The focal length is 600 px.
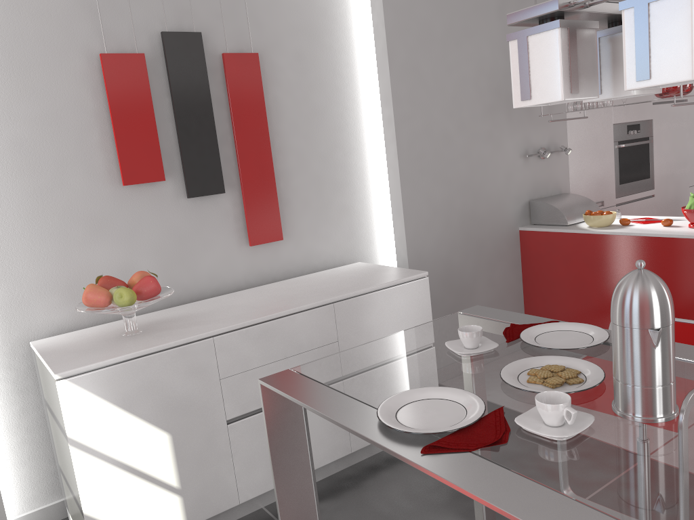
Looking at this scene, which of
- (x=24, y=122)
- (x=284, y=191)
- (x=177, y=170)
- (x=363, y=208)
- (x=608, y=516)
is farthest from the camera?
(x=363, y=208)

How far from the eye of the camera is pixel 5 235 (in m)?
2.61

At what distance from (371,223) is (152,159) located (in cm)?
141

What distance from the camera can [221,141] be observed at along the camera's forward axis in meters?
3.14

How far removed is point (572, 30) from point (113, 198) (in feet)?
7.91

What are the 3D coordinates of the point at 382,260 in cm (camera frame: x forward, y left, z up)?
(382, -23, 0)

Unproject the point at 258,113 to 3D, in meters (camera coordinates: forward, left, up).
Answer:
(3.19, 0.47, 0.78)

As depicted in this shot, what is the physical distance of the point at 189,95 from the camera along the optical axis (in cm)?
297

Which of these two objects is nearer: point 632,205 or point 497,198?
point 497,198

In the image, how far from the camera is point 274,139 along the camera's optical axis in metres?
3.32

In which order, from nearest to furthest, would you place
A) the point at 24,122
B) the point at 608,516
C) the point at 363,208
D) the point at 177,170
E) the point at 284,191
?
1. the point at 608,516
2. the point at 24,122
3. the point at 177,170
4. the point at 284,191
5. the point at 363,208

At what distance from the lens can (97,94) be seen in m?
2.78

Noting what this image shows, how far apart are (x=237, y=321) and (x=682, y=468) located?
1924 millimetres

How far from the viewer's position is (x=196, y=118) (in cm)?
300

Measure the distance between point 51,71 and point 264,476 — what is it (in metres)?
2.03

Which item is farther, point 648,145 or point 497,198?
point 648,145

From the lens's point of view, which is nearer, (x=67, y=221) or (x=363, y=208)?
(x=67, y=221)

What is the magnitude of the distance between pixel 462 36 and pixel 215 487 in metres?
2.96

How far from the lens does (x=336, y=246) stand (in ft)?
11.8

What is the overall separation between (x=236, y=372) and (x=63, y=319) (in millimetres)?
892

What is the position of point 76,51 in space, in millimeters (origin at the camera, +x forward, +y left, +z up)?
(2713, 1222, 941)

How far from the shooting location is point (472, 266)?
3999 millimetres

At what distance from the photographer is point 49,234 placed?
271 centimetres
